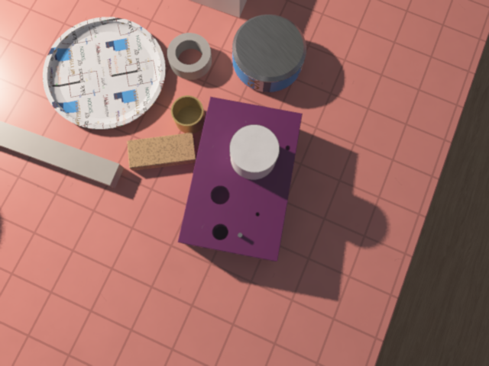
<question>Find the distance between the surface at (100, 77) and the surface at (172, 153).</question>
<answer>13 centimetres</answer>
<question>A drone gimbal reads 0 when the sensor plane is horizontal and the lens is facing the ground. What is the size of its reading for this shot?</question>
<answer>11°</answer>
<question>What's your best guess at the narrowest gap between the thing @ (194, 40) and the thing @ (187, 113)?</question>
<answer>3 centimetres</answer>
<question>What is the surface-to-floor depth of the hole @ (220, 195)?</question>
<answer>1 centimetre</answer>
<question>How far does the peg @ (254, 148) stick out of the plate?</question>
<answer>3 centimetres</answer>
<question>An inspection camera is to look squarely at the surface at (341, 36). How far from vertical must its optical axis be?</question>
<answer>0°</answer>
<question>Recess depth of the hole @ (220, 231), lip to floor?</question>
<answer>3 centimetres</answer>
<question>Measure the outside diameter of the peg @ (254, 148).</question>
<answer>5 centimetres</answer>
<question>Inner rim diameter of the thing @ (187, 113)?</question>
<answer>3 centimetres</answer>
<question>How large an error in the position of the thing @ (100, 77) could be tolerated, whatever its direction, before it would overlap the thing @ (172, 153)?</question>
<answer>2 centimetres</answer>
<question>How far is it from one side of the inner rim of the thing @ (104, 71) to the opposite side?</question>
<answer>13 centimetres</answer>
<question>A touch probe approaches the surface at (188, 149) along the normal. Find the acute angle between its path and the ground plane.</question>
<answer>90°</answer>
